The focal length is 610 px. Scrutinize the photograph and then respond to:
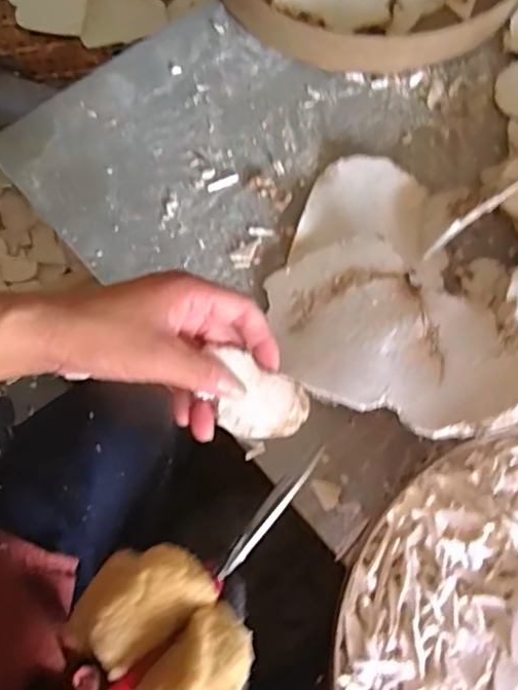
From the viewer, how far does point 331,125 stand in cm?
53.3

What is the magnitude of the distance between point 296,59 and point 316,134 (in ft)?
0.279

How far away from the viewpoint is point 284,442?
44.3 cm

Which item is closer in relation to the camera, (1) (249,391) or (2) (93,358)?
(2) (93,358)

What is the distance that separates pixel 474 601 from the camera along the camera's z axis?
0.379 m

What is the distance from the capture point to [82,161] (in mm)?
532

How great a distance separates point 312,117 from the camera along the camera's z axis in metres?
0.539

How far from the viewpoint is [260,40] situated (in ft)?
1.879

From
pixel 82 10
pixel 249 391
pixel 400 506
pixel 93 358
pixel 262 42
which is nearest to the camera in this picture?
pixel 93 358

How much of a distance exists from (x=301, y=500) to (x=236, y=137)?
31.4 cm

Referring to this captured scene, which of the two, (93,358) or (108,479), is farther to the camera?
(108,479)

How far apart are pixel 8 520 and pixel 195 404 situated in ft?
0.725

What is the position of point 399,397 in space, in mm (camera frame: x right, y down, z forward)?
(95, 35, 411)

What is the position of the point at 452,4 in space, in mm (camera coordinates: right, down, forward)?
(178, -312, 556)

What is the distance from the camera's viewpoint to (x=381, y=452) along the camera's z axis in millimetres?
438

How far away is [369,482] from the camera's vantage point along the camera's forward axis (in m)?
0.429

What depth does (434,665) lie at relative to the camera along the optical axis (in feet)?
1.185

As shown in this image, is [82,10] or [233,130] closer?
[233,130]

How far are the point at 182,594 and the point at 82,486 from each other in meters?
0.232

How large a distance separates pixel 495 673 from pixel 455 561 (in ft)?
0.212

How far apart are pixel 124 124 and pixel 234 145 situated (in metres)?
0.104

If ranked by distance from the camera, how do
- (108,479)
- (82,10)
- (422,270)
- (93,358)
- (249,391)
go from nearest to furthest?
(93,358)
(249,391)
(422,270)
(108,479)
(82,10)

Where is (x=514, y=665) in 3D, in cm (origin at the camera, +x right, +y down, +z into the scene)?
(15.2, 19.1, 36.3)
